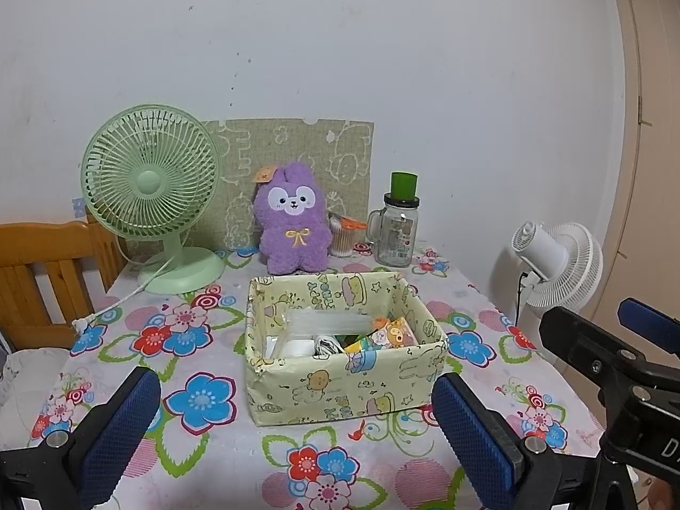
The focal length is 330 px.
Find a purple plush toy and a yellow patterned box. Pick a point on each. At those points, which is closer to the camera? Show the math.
Purple plush toy: at (288, 203), depth ~ 59.8 cm
Yellow patterned box: at (368, 383), depth ~ 29.0 cm
Comparison: 29.0 < 59.8
Closer: yellow patterned box
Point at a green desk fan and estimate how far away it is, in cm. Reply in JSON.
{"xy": [149, 172], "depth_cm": 40.5}
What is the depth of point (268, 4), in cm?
48.5
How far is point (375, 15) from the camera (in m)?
0.52
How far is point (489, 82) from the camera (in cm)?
60.2
